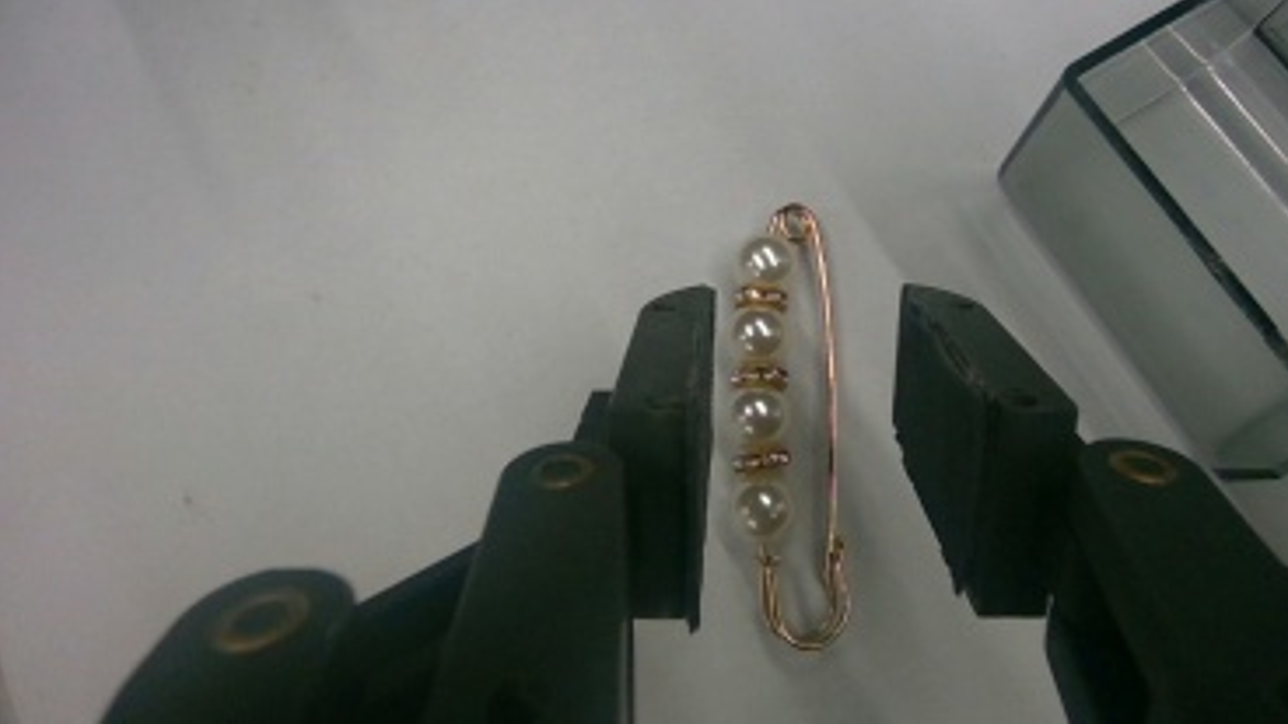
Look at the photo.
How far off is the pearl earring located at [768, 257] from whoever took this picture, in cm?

Around 14.0 cm.

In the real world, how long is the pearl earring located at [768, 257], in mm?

76 mm or so.

